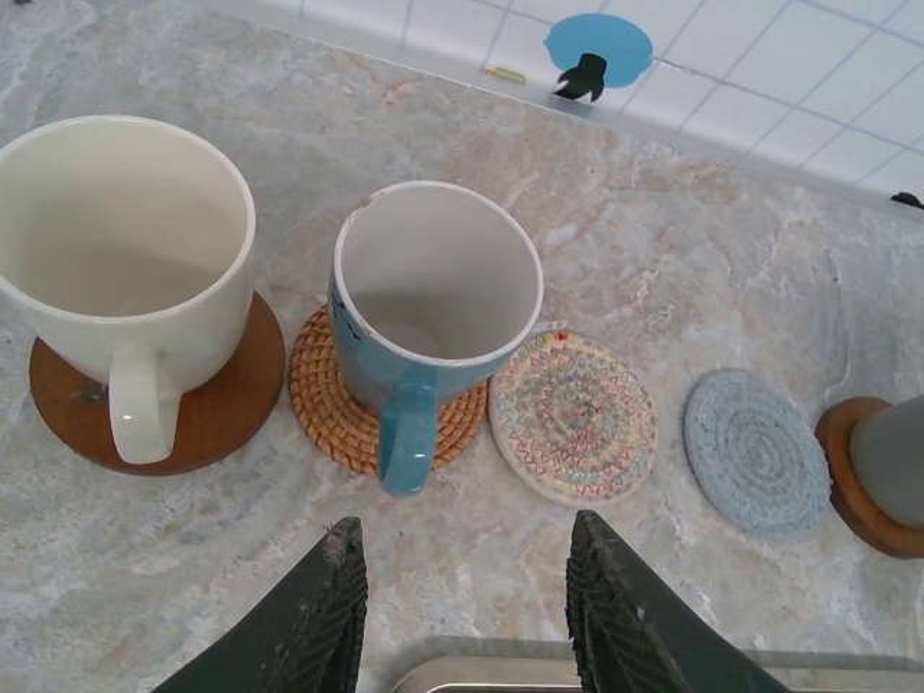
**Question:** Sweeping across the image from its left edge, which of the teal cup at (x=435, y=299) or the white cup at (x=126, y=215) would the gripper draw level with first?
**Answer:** the white cup

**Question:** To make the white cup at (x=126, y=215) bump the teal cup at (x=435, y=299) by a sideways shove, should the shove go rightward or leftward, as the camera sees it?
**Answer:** rightward

